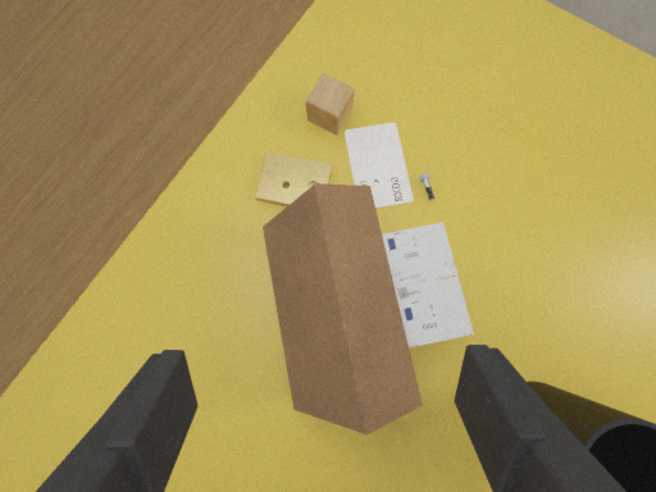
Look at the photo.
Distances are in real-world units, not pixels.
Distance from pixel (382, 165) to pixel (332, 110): 0.072 metres
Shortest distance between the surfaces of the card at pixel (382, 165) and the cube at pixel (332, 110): 0.005 metres
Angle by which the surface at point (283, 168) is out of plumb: 90°
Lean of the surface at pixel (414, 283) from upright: 90°
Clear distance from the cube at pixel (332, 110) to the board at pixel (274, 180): 0.035 metres
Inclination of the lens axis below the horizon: 80°
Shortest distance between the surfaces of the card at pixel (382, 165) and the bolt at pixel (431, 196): 0.010 metres
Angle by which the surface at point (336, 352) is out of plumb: 33°
